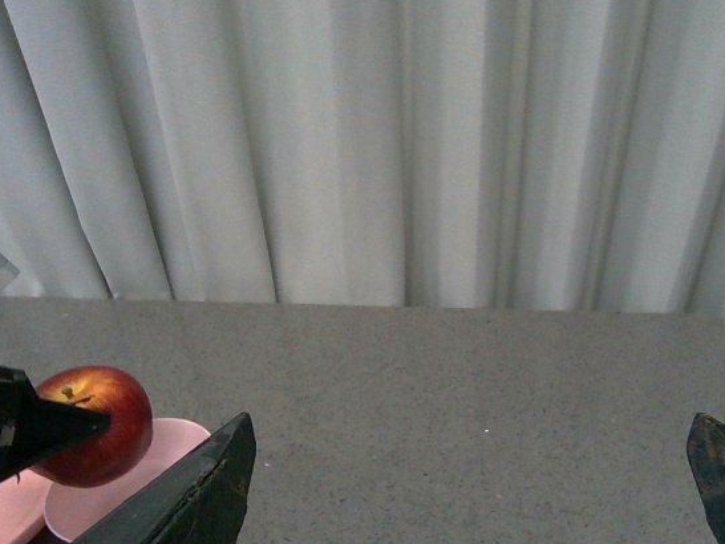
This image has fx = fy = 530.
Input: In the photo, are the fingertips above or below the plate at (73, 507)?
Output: above
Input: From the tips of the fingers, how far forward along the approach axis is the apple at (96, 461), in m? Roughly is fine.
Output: 0.16m
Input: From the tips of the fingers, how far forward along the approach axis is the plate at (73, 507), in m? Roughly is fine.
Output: 0.19m
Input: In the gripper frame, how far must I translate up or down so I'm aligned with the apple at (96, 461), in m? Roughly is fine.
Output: down by 0.18m
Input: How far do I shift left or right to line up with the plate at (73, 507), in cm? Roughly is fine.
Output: left by 27cm
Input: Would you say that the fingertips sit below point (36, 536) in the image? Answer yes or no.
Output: no
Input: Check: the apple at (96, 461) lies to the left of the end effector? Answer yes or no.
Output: yes
